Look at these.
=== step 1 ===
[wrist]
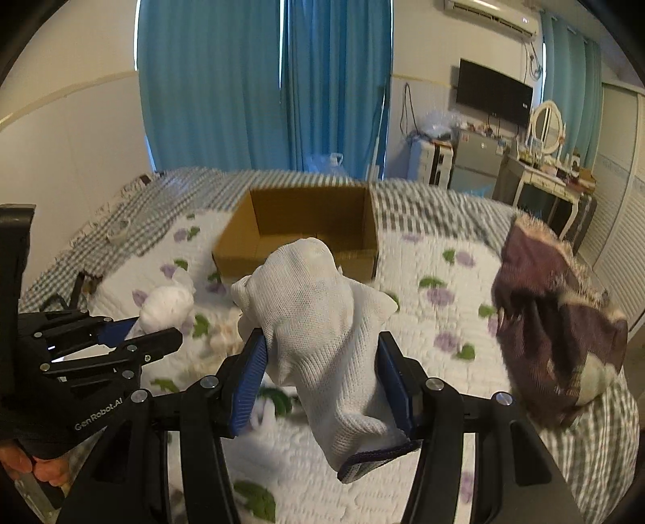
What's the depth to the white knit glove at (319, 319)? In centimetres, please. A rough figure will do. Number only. 11
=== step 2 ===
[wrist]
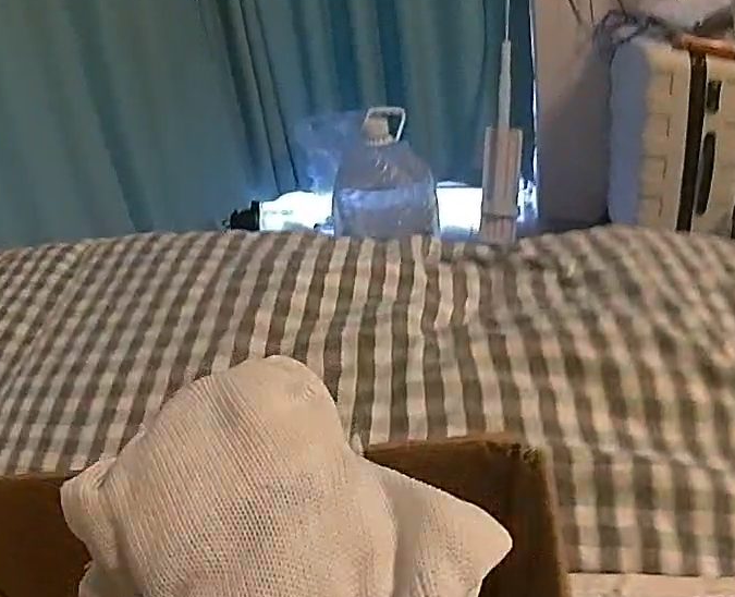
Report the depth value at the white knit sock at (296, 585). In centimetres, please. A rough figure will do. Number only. 10
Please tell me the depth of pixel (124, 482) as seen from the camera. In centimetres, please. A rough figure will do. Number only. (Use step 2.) 11
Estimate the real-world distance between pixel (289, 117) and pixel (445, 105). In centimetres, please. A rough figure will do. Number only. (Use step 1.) 138
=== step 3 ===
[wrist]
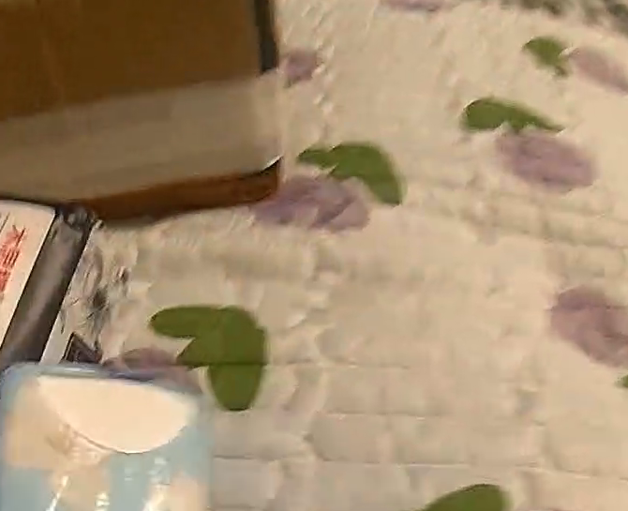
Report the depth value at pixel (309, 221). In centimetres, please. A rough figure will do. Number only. 22
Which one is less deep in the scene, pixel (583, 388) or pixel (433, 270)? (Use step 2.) pixel (583, 388)
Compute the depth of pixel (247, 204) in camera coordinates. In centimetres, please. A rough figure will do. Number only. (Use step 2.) 211
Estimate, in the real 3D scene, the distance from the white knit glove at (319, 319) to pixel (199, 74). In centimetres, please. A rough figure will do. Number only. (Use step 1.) 142
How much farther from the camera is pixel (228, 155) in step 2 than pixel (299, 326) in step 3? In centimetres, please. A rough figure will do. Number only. 181
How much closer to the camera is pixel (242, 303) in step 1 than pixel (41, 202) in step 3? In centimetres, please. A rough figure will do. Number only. 3
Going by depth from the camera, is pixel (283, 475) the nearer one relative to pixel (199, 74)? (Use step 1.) Yep
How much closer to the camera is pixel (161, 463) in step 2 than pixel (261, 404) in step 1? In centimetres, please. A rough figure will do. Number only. 10
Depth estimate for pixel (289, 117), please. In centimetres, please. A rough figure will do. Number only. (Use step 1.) 195
